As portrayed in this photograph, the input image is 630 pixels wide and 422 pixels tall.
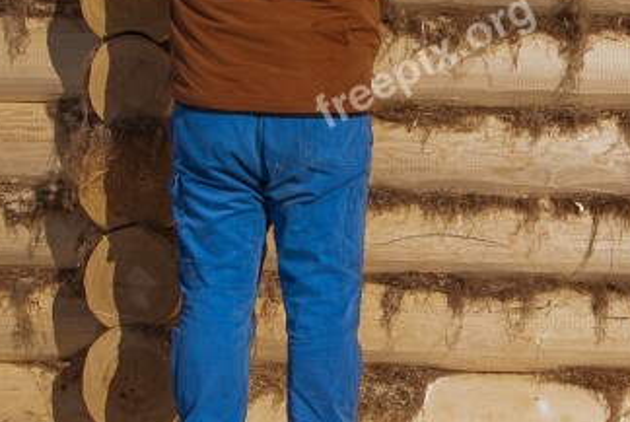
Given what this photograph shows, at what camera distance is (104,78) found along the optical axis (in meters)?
4.07

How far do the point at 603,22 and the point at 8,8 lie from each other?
2.12 meters

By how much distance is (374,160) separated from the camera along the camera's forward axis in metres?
4.21

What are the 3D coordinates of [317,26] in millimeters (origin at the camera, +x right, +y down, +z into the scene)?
(8, -506, 3289)

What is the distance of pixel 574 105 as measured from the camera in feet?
13.6

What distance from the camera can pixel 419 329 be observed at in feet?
13.8

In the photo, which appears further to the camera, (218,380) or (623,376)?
(623,376)

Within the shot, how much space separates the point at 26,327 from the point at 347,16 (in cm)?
180

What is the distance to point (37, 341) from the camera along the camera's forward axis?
14.5ft

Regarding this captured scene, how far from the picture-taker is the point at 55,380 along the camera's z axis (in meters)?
4.45

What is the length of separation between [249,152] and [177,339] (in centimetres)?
53

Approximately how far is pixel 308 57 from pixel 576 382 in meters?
1.66

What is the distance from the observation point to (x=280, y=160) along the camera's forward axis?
3231mm

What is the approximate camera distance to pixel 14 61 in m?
4.40

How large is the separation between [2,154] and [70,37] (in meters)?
0.48

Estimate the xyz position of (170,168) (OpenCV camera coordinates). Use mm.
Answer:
(-476, -146, 4087)

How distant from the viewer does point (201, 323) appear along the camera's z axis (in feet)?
10.6

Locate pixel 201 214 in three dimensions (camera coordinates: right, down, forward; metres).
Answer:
(-0.30, 0.01, 3.29)

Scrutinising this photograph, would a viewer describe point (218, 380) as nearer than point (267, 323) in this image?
Yes

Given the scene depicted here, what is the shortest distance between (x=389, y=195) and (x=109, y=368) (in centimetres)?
110

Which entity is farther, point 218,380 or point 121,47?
point 121,47
